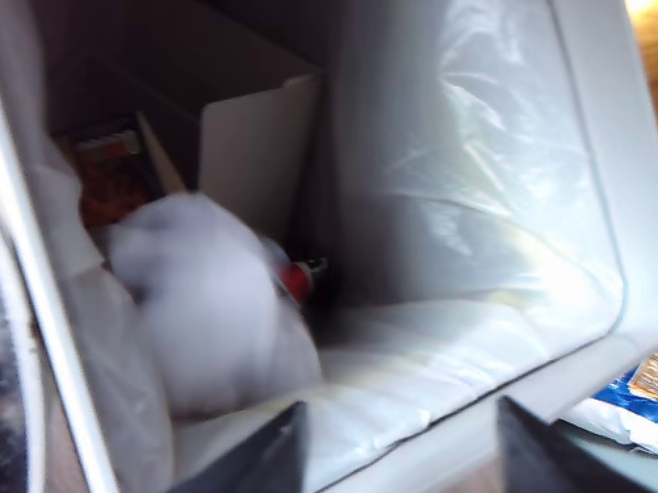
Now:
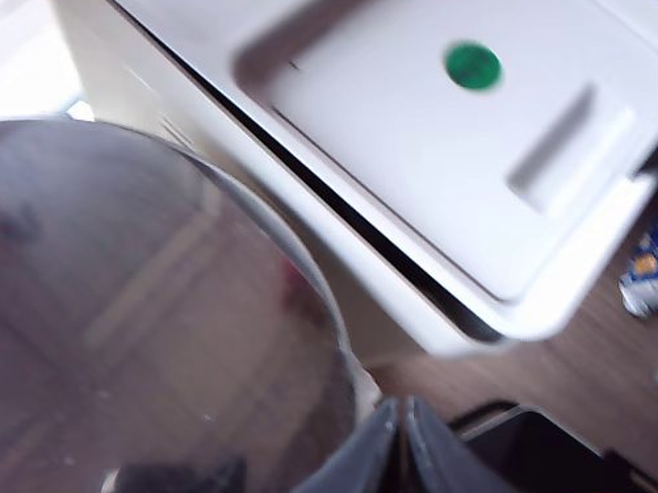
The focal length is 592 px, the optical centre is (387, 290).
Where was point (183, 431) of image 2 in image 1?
out of view
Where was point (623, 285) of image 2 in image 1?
hidden
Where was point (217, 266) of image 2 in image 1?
out of view
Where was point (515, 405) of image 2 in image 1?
hidden
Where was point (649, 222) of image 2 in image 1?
hidden
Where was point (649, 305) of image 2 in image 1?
hidden
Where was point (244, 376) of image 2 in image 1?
out of view
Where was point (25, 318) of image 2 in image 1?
out of view
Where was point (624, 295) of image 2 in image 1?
hidden
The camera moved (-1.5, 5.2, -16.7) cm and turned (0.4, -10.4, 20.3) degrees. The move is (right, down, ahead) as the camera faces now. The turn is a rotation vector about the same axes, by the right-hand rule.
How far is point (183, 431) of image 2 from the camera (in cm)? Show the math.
Match in image 1: out of view, so can't triangulate
Depth by eye ≈ 26.9 cm
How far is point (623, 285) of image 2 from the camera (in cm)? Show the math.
Match in image 1: hidden, so can't triangulate
Depth by eye ≈ 121.8 cm
